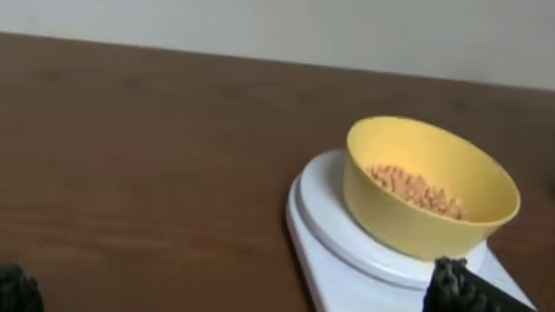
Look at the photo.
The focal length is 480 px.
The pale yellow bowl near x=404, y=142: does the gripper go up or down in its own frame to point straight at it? down
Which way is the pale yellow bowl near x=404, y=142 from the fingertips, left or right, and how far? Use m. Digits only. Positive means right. +0.134
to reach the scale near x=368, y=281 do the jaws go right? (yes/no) yes
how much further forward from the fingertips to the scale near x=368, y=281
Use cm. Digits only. 16.3
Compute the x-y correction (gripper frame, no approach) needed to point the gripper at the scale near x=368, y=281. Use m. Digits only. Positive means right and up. [+0.086, -0.155]
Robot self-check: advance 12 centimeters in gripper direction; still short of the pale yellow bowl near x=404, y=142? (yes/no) yes
